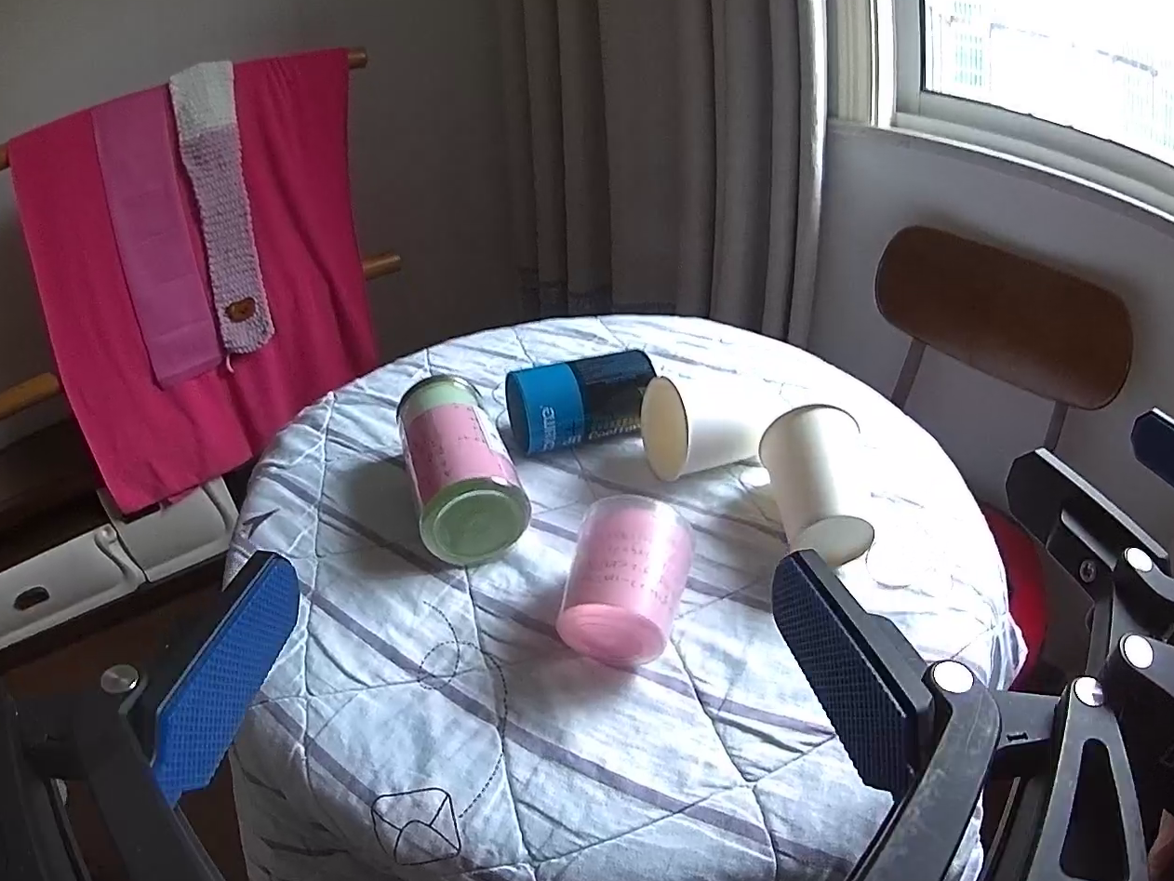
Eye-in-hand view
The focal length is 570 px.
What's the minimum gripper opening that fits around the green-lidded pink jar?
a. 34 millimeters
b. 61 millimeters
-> b
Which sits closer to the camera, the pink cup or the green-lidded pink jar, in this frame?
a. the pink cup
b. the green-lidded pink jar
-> a
